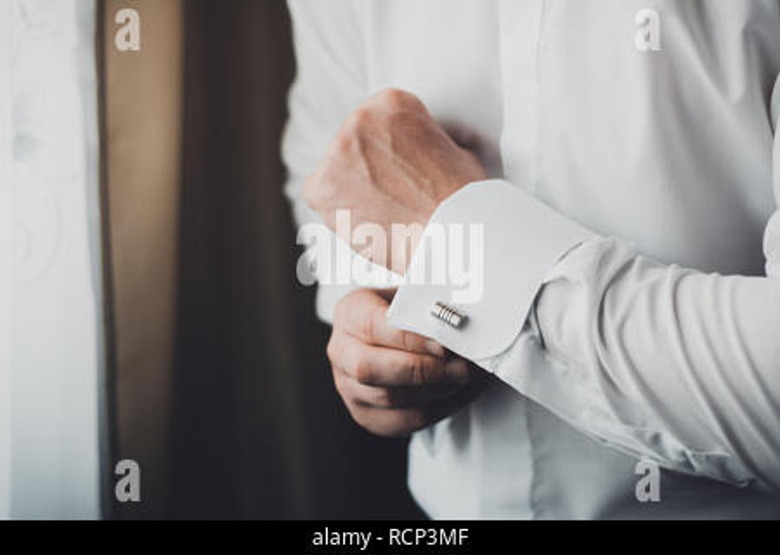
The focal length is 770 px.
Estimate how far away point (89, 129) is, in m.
0.476
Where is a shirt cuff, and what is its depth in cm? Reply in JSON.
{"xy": [482, 267], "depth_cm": 39.2}
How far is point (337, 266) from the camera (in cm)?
54.0
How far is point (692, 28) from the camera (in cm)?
41.4
